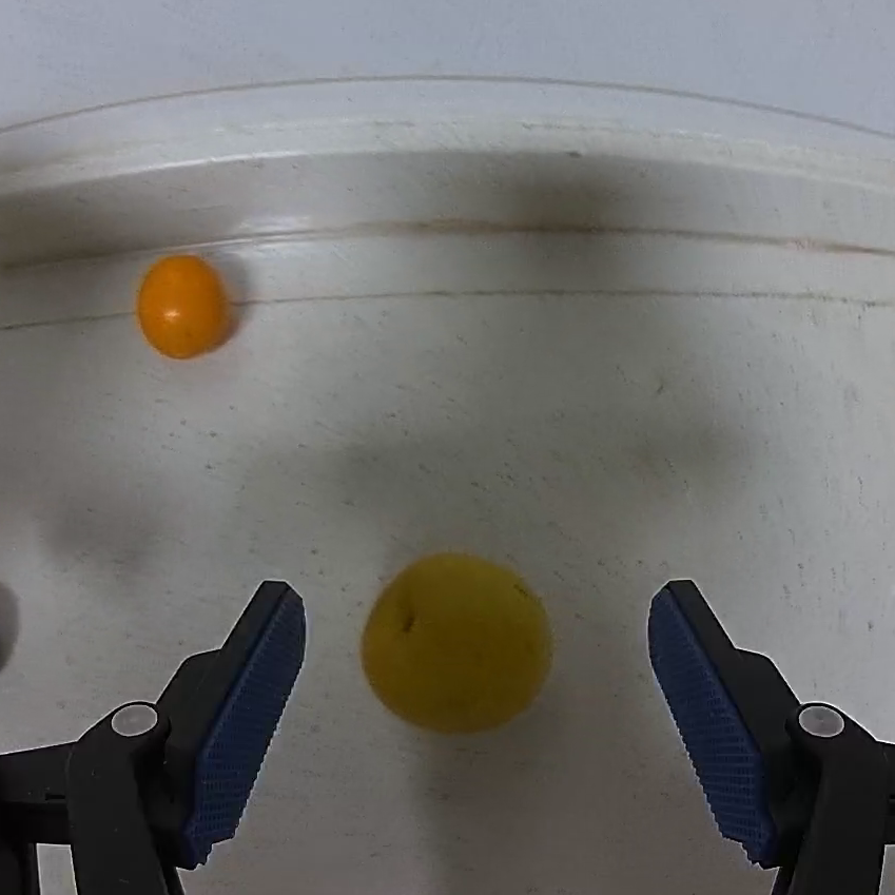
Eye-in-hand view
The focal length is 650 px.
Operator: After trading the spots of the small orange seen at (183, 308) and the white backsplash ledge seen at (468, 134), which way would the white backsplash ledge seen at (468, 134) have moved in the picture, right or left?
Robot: left
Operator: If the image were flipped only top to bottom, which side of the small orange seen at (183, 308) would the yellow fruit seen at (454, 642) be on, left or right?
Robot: right
